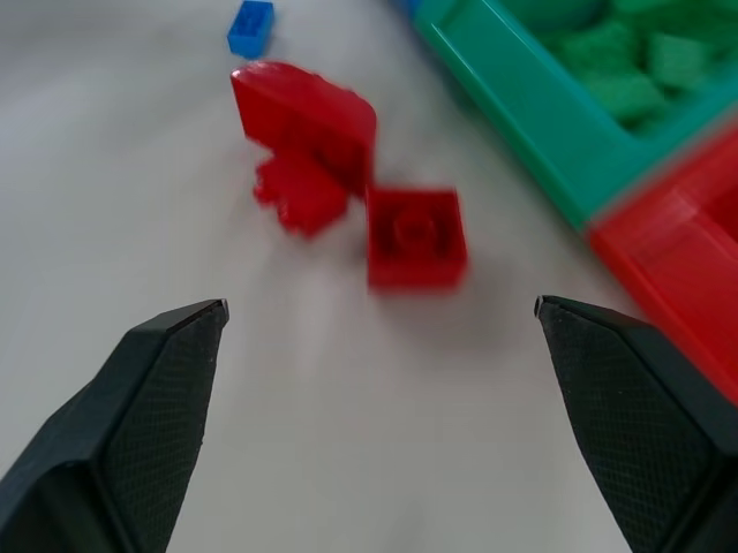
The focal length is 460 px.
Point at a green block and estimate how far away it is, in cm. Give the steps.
Location: (680, 60)
Edge pixels: (649, 58), (708, 68)
Size in the image = sqrt((708 - 649)^2 + (68 - 58)^2) = 60 px
Actual size ≈ 2.4 cm
Distance = focal length * actual size / size in the image = 460 * 2.4 / 60 = 18.4 cm
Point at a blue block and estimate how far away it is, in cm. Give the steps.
Location: (249, 31)
Edge pixels: (233, 22), (269, 34)
Size in the image = sqrt((269 - 233)^2 + (34 - 22)^2) = 38 px
Actual size ≈ 1.8 cm
Distance = focal length * actual size / size in the image = 460 * 1.8 / 38 = 21.8 cm
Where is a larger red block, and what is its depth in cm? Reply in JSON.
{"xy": [667, 242], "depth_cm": 13.6}
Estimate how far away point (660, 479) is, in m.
0.06
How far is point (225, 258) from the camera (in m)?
0.18
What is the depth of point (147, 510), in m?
0.06
